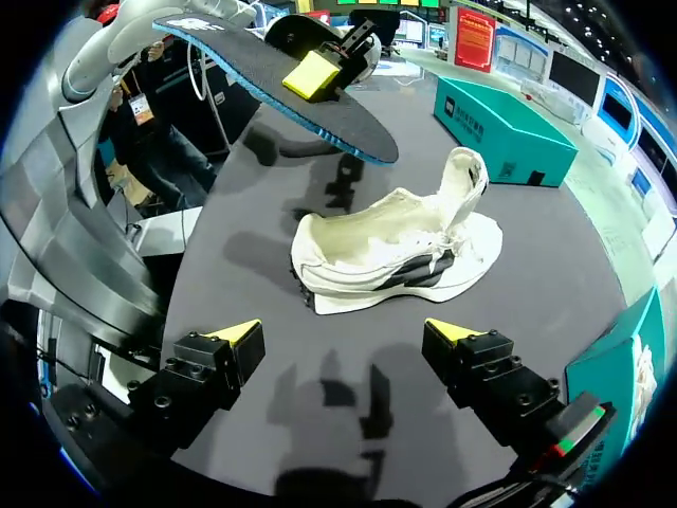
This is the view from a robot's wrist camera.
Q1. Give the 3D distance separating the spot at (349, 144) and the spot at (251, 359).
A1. 5.0 inches.

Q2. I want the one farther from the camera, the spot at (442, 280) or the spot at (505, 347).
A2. The spot at (442, 280).

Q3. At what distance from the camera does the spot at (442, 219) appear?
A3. 9.1 inches.

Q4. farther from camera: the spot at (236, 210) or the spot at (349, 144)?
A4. The spot at (236, 210).

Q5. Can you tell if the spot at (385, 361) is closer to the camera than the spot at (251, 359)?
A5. No.

